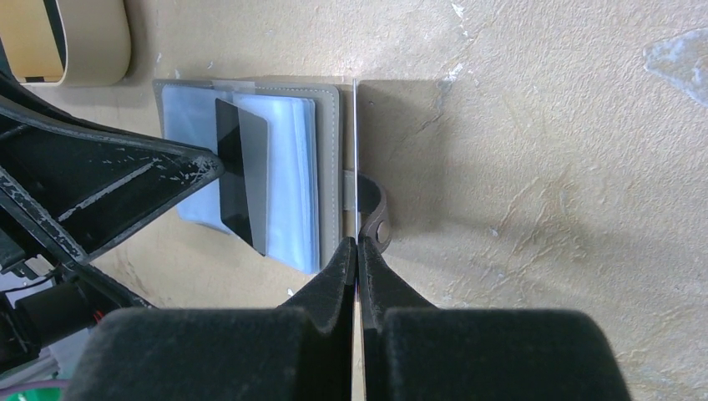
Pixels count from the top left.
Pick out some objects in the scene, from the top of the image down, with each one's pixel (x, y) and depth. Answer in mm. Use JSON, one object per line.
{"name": "beige box", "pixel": [74, 43], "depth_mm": 224}
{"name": "gray wallet", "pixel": [349, 202], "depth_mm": 183}

